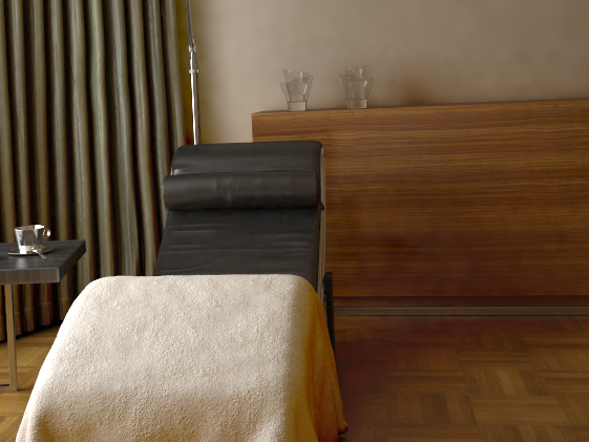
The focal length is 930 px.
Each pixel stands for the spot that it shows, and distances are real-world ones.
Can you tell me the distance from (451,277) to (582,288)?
1.73 feet

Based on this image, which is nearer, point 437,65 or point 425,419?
point 425,419

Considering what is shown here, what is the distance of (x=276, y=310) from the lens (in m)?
2.29

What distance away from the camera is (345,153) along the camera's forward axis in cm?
403

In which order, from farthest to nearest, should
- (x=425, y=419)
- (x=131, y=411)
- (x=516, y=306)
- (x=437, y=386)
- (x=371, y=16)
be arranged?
(x=371, y=16), (x=516, y=306), (x=437, y=386), (x=425, y=419), (x=131, y=411)

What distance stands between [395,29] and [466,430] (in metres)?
2.17

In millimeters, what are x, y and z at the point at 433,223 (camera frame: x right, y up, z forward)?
(587, -4, 4044)

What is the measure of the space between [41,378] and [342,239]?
6.98 feet

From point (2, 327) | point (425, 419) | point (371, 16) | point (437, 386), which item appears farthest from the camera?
point (371, 16)

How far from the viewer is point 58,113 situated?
3.95m

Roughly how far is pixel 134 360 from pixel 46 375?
0.20 metres

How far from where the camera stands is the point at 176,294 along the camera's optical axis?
2.38m

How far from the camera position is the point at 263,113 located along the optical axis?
4037 millimetres

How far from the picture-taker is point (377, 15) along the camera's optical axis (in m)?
4.36

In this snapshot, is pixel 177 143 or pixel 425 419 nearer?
pixel 425 419

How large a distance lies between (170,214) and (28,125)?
0.92 metres

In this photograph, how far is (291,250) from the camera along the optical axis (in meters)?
3.22

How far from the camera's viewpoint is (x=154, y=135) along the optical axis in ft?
13.9

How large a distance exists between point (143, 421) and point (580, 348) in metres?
2.06

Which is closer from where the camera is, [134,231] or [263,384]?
[263,384]

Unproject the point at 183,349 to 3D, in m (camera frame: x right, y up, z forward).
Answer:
(-0.26, -0.29, 2.17)

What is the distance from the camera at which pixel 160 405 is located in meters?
2.05

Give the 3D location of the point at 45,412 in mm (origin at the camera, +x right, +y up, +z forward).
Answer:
(-552, -422, 2068)
